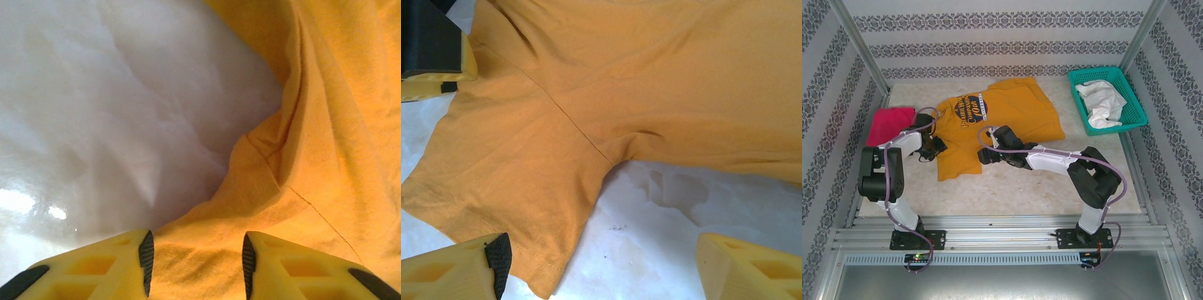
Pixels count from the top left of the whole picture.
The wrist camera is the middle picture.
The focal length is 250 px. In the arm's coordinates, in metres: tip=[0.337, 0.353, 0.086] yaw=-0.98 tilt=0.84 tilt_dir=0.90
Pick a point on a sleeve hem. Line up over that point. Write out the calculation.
Sleeve hem: at (531, 265)
Going straight down, the gripper lands at: (638, 242)
Gap right in the picture ≈ -0.079 m
Gap up in the picture ≈ -0.016 m
Picture right, in the arm's axes = (cos(yaw), sin(yaw)) = (cos(-0.98), sin(-0.98)) = (0.557, -0.830)
Picture up, in the arm's axes = (-sin(yaw), cos(yaw)) = (0.830, 0.557)
Move = gap right × picture right + gap up × picture up = -0.079 × (0.557, -0.830) + (-0.016) × (0.830, 0.557) = (-0.057, 0.057) m
New position = tip + move = (0.337, 0.353) + (-0.057, 0.057) = (0.280, 0.410) m
Length of the move = √((-0.057)² + 0.057²) = 0.081 m
Lined up before moving (within 0.02 m)? 0.081 ≥ 0.02, so no
